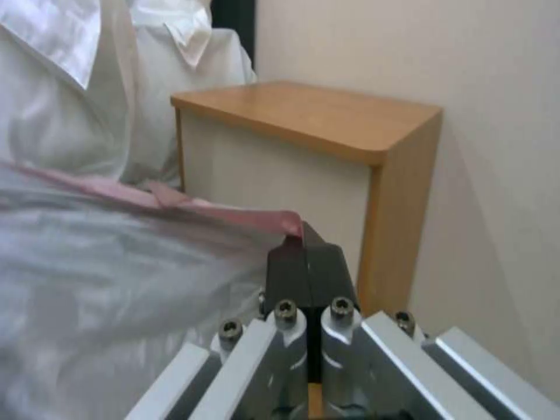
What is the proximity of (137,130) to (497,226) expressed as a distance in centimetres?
68.4

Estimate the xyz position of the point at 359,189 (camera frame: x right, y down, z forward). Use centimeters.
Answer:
(9.1, -1.9, 33.1)

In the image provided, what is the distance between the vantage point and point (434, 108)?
1.728ft

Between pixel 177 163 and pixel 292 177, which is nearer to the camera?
pixel 292 177

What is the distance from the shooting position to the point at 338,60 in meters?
0.646

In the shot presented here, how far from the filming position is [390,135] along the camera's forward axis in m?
0.356

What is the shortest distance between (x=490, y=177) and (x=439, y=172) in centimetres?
8.5

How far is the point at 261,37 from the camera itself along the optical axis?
0.760m

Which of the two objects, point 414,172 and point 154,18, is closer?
point 414,172

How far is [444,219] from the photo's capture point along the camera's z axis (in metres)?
0.586

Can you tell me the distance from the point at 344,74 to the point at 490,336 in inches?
20.49

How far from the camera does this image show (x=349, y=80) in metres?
0.640

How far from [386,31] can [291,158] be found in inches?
14.02

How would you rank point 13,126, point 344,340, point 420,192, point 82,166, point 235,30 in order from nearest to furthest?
point 344,340 → point 13,126 → point 82,166 → point 420,192 → point 235,30

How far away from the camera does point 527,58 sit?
0.457 m

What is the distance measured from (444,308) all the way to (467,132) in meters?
0.292

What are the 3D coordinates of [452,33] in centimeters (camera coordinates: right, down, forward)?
(31.1, -24.0, 50.8)

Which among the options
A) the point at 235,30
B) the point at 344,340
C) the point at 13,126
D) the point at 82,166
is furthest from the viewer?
the point at 235,30

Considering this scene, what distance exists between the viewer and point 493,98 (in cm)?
49.4

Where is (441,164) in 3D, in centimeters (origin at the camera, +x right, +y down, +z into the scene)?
(32.3, -7.0, 56.6)

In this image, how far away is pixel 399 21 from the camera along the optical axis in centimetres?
55.5

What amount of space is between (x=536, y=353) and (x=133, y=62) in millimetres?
797

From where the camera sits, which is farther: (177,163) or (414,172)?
(177,163)
